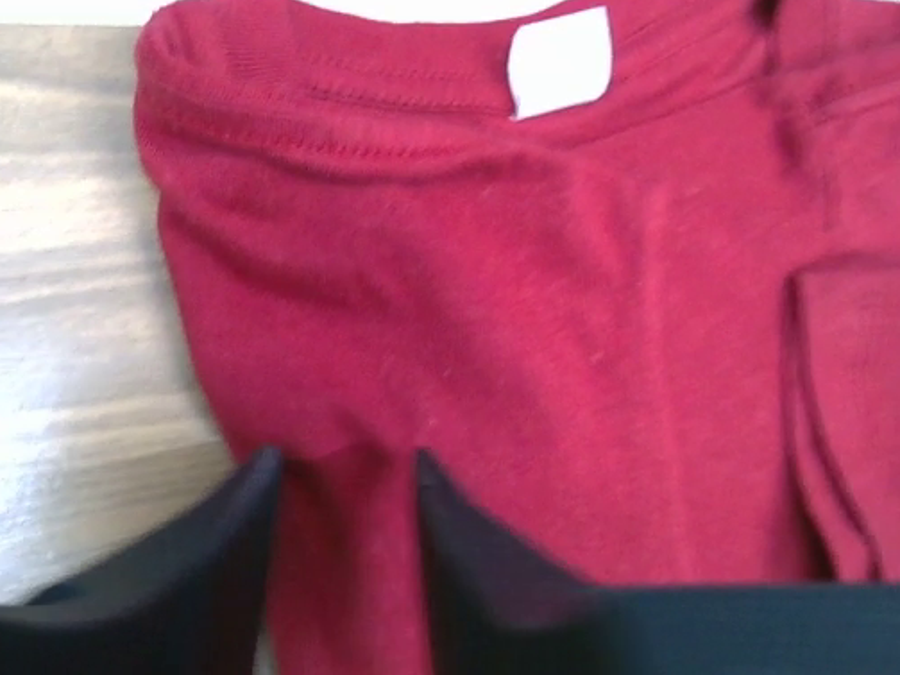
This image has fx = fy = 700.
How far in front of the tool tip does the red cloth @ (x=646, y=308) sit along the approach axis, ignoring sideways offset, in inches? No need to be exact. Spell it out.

two inches

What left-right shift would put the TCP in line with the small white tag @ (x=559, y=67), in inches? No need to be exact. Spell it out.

right by two inches

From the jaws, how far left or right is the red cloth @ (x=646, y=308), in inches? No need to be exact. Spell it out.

right by three inches

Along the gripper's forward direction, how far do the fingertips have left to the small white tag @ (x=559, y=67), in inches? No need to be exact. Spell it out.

four inches

